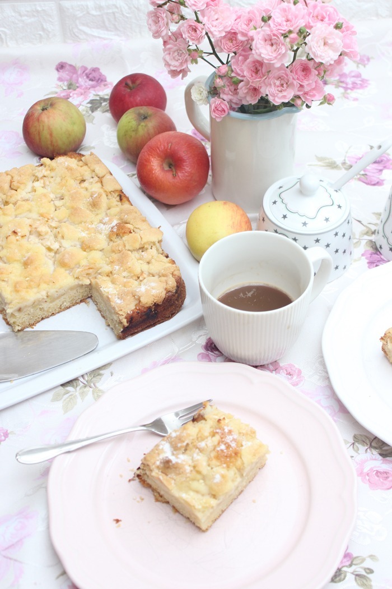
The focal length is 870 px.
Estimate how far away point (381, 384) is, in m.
0.689
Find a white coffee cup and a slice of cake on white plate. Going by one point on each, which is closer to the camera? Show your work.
White coffee cup: at (260, 270), depth ~ 73.2 cm
Slice of cake on white plate: at (204, 464), depth ~ 61.6 cm
Depths: 61.6 < 73.2
Answer: slice of cake on white plate
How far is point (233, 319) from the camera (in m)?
0.674
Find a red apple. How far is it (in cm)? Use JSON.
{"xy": [173, 167], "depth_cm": 83.2}
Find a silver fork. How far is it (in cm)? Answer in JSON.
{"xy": [75, 445], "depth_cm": 64.5}
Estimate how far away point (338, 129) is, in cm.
95.7
